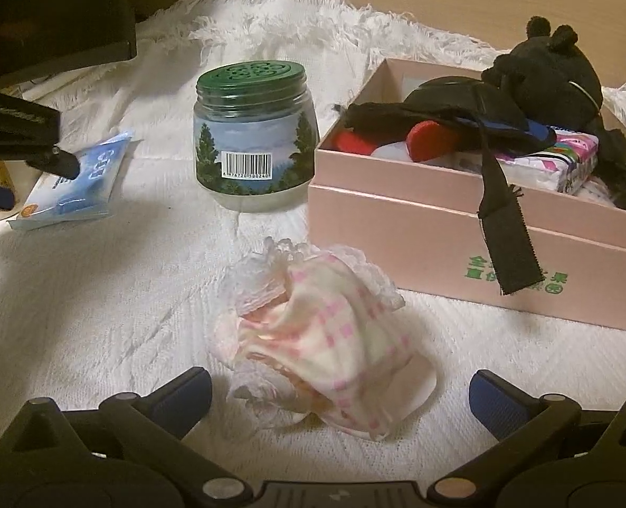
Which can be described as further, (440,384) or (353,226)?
(353,226)

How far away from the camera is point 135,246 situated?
0.724 feet

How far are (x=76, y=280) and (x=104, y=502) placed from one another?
18.8 centimetres

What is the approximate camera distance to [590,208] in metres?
0.129

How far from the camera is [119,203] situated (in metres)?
0.263

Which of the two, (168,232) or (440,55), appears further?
(440,55)

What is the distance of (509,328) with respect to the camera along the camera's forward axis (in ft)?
0.530

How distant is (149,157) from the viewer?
322 mm

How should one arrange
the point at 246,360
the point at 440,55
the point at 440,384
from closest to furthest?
the point at 246,360 < the point at 440,384 < the point at 440,55

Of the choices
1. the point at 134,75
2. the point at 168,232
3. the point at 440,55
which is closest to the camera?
the point at 168,232

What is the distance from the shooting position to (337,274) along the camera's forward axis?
125mm

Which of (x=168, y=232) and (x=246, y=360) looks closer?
(x=246, y=360)

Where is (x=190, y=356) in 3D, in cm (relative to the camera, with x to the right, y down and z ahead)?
(-5.2, 4.3, 15.6)

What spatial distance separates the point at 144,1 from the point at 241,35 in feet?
0.627

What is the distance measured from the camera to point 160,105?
1.217 feet

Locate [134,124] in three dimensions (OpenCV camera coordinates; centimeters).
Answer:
(-19.2, -14.1, 37.6)

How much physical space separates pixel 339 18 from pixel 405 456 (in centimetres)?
34.8

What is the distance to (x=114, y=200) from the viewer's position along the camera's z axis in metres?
0.267

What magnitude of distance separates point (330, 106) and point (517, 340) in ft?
0.867

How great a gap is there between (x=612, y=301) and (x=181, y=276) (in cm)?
21.8

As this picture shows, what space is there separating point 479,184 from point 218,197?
152mm

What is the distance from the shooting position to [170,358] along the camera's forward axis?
15.6 cm

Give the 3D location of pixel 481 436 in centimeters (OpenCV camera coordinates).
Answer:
(6.1, 6.6, 12.2)
